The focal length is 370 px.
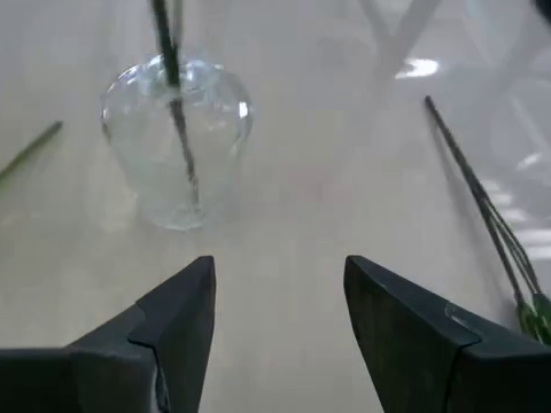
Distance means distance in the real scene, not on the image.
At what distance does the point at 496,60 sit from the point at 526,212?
0.19 m

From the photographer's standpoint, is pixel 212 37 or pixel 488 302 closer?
pixel 488 302

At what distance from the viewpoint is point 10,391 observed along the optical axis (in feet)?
0.11

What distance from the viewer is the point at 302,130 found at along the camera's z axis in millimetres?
295

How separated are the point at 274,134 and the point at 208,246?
0.349ft

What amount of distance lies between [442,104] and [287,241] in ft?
0.69

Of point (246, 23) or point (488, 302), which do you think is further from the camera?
point (246, 23)

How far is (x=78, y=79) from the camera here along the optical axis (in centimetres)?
27.1

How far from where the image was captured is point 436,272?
10.10 inches

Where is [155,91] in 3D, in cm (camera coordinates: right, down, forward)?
(-5.3, -5.1, 16.0)

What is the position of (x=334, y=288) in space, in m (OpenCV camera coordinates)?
(0.036, 0.051, 0.234)

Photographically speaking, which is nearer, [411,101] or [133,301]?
[133,301]

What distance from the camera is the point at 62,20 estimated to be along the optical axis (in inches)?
11.73

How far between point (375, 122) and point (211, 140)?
193 millimetres

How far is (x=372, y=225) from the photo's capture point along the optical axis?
0.867ft

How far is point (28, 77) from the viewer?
262mm

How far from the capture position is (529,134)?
351 mm

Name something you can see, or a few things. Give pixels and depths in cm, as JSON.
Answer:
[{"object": "vase", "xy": [176, 137], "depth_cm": 16.1}]
